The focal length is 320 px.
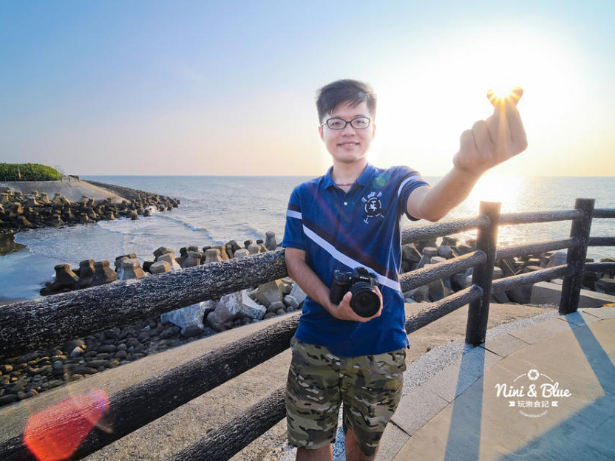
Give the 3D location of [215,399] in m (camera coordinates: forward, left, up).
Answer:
(2.75, 0.77, -1.42)

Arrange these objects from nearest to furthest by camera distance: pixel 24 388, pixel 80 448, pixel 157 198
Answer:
pixel 80 448 < pixel 24 388 < pixel 157 198

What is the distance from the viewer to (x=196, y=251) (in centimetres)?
1155

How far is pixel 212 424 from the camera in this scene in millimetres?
2460

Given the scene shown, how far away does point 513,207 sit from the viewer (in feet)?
127

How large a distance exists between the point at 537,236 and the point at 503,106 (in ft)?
84.1

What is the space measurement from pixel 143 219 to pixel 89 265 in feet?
69.1

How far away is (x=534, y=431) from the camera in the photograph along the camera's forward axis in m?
1.91

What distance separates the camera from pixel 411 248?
1106 cm

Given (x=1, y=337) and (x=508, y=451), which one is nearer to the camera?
(x=1, y=337)

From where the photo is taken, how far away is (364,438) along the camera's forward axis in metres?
1.46

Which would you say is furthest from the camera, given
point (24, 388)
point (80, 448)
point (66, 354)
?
point (66, 354)

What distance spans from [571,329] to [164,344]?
583 centimetres

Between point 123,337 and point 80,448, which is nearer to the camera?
point 80,448

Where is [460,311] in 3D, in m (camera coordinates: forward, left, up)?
(4.45, -2.12, -1.12)

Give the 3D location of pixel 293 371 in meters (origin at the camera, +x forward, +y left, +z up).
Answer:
(1.51, 0.06, -0.66)

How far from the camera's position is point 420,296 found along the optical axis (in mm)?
7270

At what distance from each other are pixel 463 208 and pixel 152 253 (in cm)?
3540

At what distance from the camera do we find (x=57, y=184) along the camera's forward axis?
36124 mm

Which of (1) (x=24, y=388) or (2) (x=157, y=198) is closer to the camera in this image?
(1) (x=24, y=388)

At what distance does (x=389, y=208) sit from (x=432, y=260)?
8.81 m

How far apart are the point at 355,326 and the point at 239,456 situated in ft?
4.40

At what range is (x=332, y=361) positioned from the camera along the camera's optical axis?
1449 millimetres
